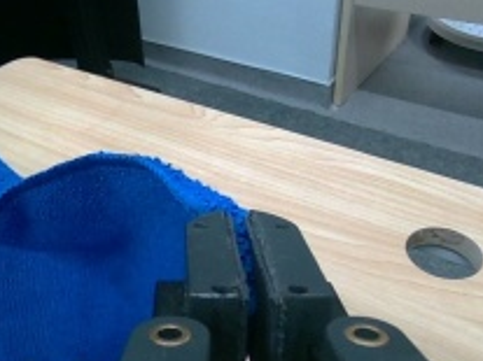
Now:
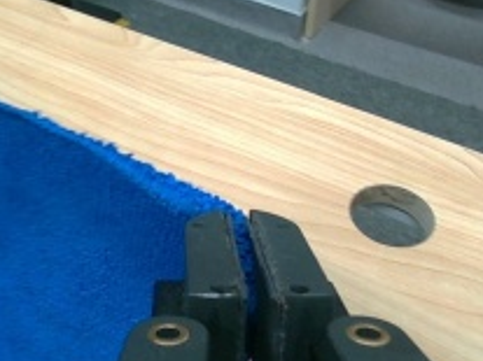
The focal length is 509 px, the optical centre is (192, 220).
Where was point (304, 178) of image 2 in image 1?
[362, 223]
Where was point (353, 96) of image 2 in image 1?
[385, 158]
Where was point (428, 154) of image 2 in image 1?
[471, 201]
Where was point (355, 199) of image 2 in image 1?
[410, 240]
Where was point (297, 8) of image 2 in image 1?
[325, 78]
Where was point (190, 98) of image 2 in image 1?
[254, 160]
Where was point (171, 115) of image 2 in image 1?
[240, 174]
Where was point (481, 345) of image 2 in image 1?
out of view
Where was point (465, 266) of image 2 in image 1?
out of view
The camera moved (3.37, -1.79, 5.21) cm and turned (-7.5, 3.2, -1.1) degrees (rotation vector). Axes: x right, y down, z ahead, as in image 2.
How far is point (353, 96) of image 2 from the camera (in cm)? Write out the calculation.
In image 1: (385, 158)
Lens distortion: small
Without the rotation = (385, 158) rotated by (7.5, -3.2, 1.1) degrees = (359, 94)
Parallax in x = 359 − 353 = 6 px, too small to triangulate
Depth by eye ≈ 131.5 cm
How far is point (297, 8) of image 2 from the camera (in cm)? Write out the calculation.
In image 1: (325, 78)
Lens distortion: small
Without the rotation = (325, 78) rotated by (7.5, -3.2, 1.1) degrees = (304, 8)
Parallax in x = 304 − 297 = 7 px, too small to triangulate
Depth by eye ≈ 144.8 cm
